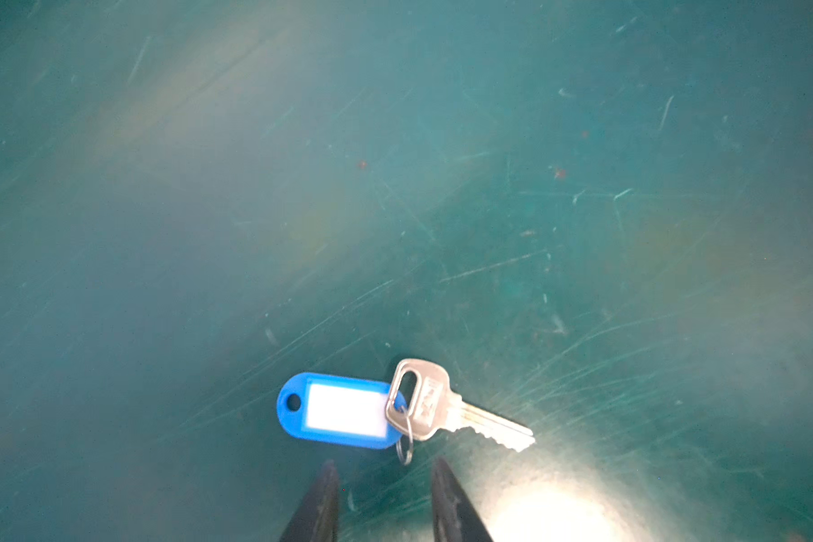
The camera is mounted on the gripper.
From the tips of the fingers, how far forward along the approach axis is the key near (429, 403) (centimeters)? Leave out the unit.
2.2
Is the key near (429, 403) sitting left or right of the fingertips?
right
